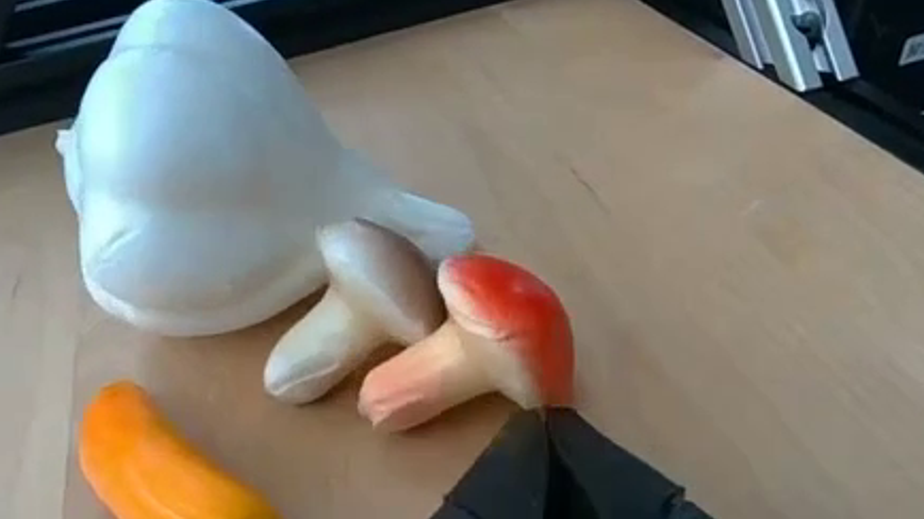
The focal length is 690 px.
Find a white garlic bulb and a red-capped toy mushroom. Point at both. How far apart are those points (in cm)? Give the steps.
White garlic bulb: at (199, 196), depth ≈ 11.3 cm
Red-capped toy mushroom: at (473, 349), depth ≈ 10.3 cm
Offset across the image ≈ 5.2 cm
Depth offset = 11.3 − 10.3 = 1.0 cm
Distance = √(offset across the image² + depth offset²) = √(5.2² + 1.0²) = 5.3 cm
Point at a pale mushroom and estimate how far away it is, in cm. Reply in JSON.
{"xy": [343, 311], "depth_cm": 11.5}
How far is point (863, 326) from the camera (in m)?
0.122
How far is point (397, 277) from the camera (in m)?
0.110
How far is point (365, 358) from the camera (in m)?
0.118
